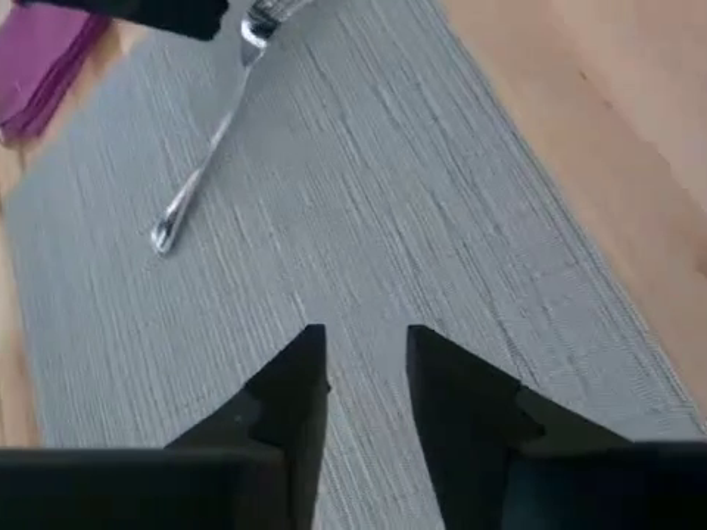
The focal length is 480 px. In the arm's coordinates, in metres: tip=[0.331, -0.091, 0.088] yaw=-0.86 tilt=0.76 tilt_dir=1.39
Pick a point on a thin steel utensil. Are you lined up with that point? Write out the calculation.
Thin steel utensil: pixel (267, 22)
Spot straight below the gripper: (472, 354)
Gap right in the image ≈ -0.096 m
Gap up in the image ≈ 0.179 m
Image right, in the arm's axes = (cos(yaw), sin(yaw)) = (cos(-0.86), sin(-0.86)) = (0.652, -0.758)
Image up, in the arm's axes = (-sin(yaw), cos(yaw)) = (0.758, 0.652)
Move = gap right × image right + gap up × image up = -0.096 × (0.652, -0.758) + 0.179 × (0.758, 0.652) = (0.073, 0.189) m
Goal = tip + move = (0.331, -0.091) + (0.073, 0.189) = (0.404, 0.098) m
Distance to move = √(0.073² + 0.189²) = 0.203 m
Lined up (within 0.02 m)? 0.203 ≥ 0.02, so no
